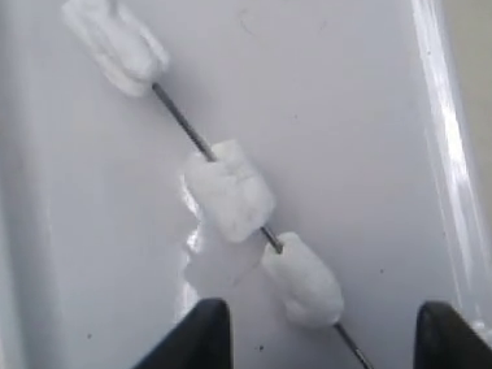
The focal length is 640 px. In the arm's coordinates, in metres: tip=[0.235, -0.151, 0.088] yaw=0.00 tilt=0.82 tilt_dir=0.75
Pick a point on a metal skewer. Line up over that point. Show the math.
Metal skewer: at (199, 142)
Spot straight below the gripper: (139, 321)
Offset right in the image ≈ 0.018 m
Offset up in the image ≈ 0.056 m
Image right, in the arm's axes = (cos(yaw), sin(yaw)) = (cos(0.00), sin(0.00)) = (1.000, 0.000)
Image up, in the arm's axes = (-sin(yaw), cos(yaw)) = (0.000, 1.000)
Move = offset right * image right + offset up * image up = 0.018 * (1.000, 0.000) + 0.056 * (0.000, 1.000) = (0.018, 0.056) m
Target = tip + move = (0.235, -0.151) + (0.018, 0.056) = (0.253, -0.095) m
Distance to move = sqrt(0.018^2 + 0.056^2) = 0.059 m
Lined up before moving (within 0.02 m)? 0.059 >= 0.02, so no
